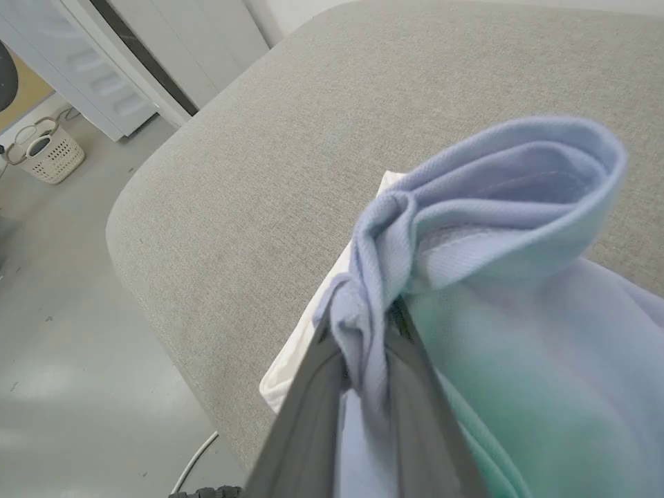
In camera coordinates, point (x=662, y=177) has a depth of 17.3cm.
Looking through the camera, point (x=441, y=137) is about 25.8cm away.
Relative to the camera, point (x=353, y=148) sits at a depth of 29.1cm.
From where the picture was taken, point (x=159, y=283) is about 34.3cm away.
